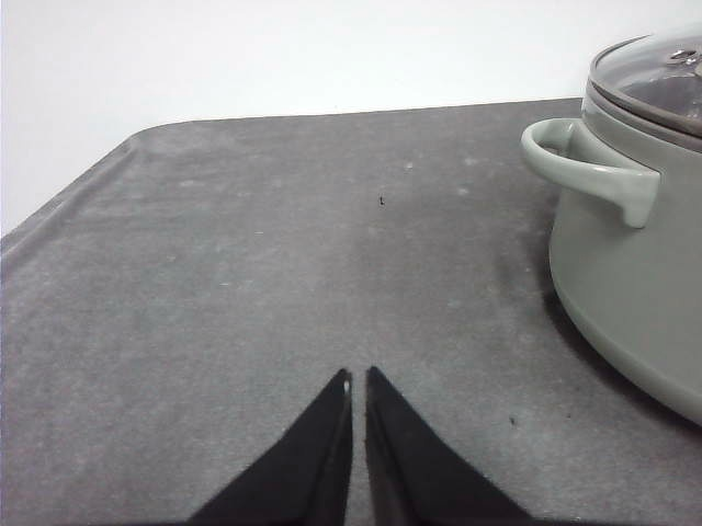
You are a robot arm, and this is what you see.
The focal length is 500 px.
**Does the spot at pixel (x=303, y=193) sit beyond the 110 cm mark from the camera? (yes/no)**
no

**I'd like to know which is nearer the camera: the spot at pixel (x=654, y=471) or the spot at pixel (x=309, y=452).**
the spot at pixel (x=309, y=452)

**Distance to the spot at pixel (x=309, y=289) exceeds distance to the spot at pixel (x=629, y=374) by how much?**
around 11.8 cm

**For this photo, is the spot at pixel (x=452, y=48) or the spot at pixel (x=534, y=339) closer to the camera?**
the spot at pixel (x=534, y=339)

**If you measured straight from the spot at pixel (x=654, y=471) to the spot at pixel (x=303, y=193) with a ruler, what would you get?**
around 37.8 cm

